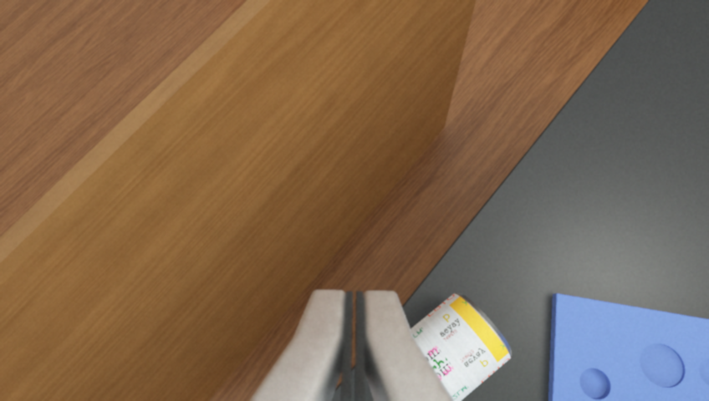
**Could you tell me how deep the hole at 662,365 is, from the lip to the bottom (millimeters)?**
about 3 mm

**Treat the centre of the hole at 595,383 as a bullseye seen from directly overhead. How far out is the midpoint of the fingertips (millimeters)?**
about 207 mm

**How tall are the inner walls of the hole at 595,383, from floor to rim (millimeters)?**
about 7 mm

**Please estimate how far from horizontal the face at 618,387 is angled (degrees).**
about 0°

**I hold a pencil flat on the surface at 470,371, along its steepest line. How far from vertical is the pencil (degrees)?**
about 60°

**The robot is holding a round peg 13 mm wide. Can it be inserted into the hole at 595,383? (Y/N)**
Y

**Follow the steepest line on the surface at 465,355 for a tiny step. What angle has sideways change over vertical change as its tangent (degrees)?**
about 82°

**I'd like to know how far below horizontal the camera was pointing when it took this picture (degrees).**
about 72°

